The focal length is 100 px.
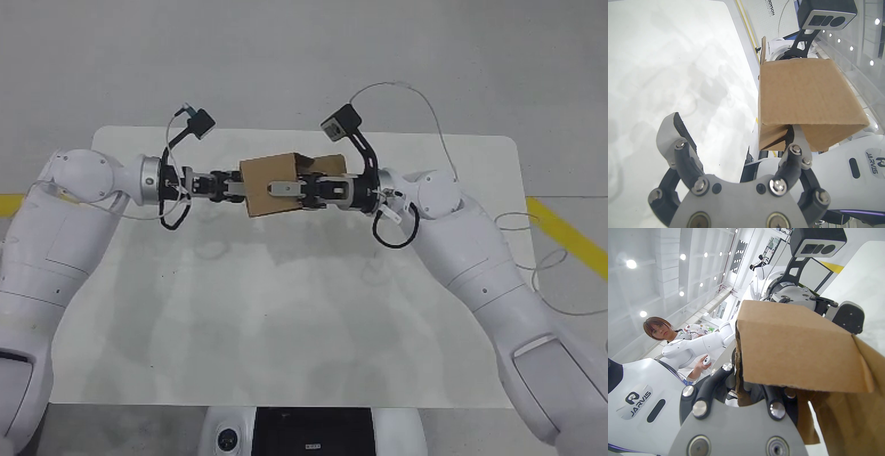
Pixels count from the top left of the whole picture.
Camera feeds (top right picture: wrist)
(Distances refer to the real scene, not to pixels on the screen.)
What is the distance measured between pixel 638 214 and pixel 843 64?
6978mm

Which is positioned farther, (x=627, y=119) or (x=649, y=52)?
(x=649, y=52)

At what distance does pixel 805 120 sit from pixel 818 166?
0.466m

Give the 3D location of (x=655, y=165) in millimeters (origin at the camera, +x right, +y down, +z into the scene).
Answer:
(-154, 90, 181)

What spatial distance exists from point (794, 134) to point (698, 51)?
34.3 cm

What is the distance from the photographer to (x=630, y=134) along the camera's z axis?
0.154 meters

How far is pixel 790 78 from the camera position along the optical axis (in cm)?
10.0

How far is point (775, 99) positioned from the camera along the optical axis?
0.090 metres

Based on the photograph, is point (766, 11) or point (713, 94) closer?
point (713, 94)

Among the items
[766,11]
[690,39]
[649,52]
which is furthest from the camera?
[766,11]

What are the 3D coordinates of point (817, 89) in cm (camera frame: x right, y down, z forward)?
(6.9, -2.3, 8.9)

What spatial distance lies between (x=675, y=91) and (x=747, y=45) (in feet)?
9.090

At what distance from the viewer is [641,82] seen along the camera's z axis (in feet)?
0.576

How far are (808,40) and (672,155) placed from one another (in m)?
0.266

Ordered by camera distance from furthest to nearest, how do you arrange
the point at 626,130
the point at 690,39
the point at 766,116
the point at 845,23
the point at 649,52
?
1. the point at 690,39
2. the point at 649,52
3. the point at 626,130
4. the point at 845,23
5. the point at 766,116

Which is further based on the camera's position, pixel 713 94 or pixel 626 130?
pixel 713 94

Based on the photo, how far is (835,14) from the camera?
4.33 inches

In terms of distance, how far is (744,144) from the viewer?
1.612 ft

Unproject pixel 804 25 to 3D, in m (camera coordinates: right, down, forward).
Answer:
(0.086, -0.122, 0.130)

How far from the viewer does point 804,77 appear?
0.323 feet

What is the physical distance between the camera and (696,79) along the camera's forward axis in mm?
287

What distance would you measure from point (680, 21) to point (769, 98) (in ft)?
1.106

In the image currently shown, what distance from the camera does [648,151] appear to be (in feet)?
0.566
